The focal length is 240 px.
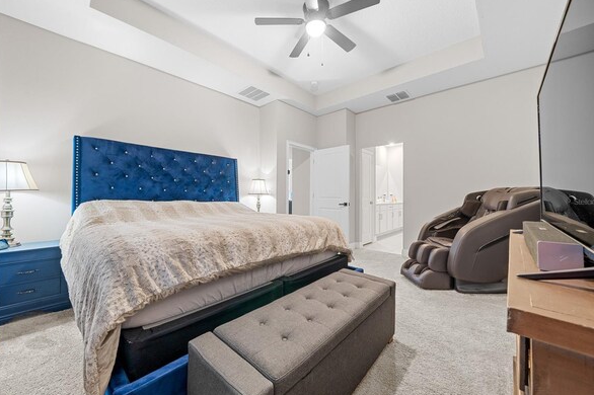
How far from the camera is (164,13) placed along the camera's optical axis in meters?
2.64

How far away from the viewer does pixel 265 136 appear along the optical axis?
14.8 feet

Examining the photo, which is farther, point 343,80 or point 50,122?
point 343,80

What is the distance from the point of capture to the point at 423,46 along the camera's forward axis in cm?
338

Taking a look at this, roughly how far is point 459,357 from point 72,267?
2.59 metres

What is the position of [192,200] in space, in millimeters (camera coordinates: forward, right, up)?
(3357, -1513, -40)

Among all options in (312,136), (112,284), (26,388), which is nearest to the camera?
(112,284)

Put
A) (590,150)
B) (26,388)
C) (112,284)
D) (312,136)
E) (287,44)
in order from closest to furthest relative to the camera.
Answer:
(590,150) < (112,284) < (26,388) < (287,44) < (312,136)

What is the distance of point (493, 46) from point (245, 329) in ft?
13.1

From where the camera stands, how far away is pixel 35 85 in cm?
231

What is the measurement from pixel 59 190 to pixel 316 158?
4127 millimetres

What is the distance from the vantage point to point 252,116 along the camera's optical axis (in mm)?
4487

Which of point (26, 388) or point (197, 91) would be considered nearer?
point (26, 388)

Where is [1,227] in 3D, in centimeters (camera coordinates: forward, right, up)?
(213, -281, -29)

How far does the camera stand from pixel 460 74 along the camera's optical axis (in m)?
3.61

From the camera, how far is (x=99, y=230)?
60.1 inches

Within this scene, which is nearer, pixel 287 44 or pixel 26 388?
pixel 26 388

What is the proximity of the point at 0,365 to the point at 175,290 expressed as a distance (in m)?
1.42

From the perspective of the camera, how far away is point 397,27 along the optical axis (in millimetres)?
2983

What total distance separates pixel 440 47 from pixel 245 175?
3460mm

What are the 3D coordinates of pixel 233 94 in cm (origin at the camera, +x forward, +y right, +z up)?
(402, -108, 172)

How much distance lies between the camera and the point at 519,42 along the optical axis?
9.61 feet

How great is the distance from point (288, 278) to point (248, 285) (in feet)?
1.15
